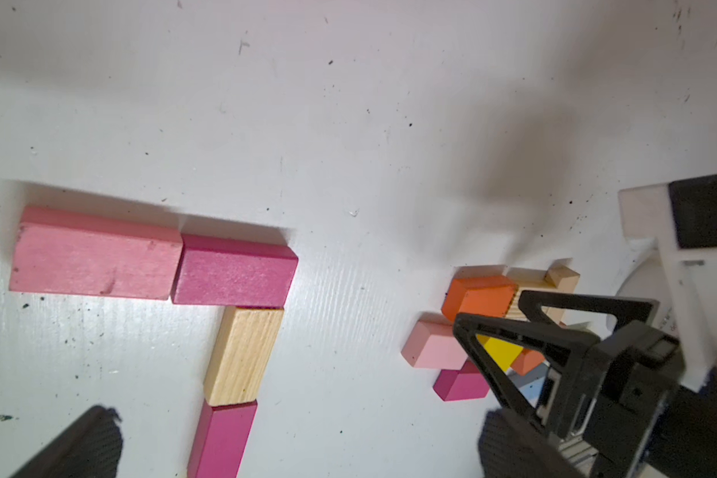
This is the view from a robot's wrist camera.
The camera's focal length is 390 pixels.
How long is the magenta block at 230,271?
Maybe 5.8 cm.
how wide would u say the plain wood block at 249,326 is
Maybe 3.1 cm.
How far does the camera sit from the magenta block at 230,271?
Around 18.7 cm.
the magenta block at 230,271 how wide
The magenta block at 230,271: about 3.1 cm.
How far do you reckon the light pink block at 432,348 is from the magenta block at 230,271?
That's roughly 18.2 cm.
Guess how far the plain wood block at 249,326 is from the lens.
Somewhere near 20.6 cm.
